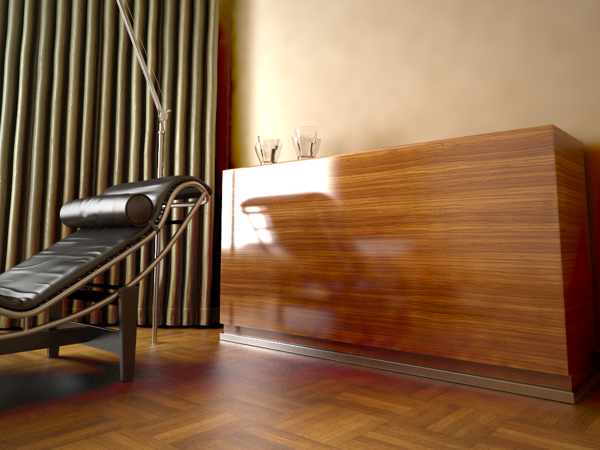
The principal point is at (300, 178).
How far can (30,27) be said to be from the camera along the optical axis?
323 centimetres

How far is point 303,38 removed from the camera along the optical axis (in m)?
3.12

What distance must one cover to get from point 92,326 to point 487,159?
1.67 m

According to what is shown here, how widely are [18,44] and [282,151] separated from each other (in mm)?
1799

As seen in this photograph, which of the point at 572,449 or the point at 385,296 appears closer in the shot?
the point at 572,449

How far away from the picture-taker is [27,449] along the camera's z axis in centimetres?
127

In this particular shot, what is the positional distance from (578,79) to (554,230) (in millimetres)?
758

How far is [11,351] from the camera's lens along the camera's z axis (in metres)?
1.90

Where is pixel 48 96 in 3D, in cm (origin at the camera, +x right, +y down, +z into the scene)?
(-157, -51, 324)

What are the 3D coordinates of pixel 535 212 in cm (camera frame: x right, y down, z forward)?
(79, 11, 174)

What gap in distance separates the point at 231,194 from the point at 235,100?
944mm

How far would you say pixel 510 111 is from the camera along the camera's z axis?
2.27 meters

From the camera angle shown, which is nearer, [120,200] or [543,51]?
[120,200]

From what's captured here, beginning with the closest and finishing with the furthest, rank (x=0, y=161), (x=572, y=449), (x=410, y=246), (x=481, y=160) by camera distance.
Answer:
(x=572, y=449) → (x=481, y=160) → (x=410, y=246) → (x=0, y=161)

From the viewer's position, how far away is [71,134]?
3191 mm

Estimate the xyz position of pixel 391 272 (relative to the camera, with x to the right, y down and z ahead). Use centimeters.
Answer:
(37, 38, 208)

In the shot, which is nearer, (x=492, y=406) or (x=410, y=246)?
(x=492, y=406)

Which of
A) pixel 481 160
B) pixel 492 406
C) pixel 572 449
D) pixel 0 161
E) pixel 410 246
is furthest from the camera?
pixel 0 161

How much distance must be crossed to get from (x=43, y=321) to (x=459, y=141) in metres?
2.54

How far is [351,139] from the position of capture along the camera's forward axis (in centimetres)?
281

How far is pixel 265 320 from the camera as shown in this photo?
2502mm

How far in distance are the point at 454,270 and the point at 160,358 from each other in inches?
51.9

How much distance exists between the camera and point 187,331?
2.96m
